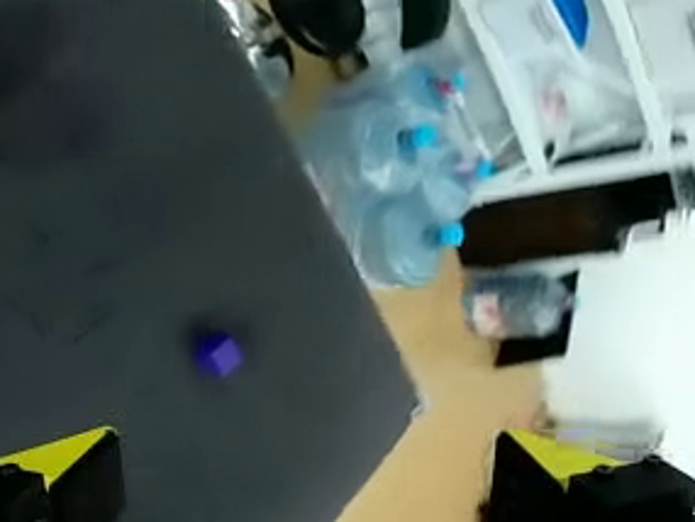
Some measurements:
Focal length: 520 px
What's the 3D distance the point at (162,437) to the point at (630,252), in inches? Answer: roughly 80.7 inches
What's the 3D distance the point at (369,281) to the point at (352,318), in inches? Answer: roughly 29.2 inches
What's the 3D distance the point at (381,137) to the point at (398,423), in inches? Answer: roughly 31.2 inches
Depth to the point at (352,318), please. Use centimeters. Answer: roughly 62.7 centimeters
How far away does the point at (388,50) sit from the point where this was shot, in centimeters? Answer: roughly 138.0 centimeters
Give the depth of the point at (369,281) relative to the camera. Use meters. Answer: roughly 1.367 meters
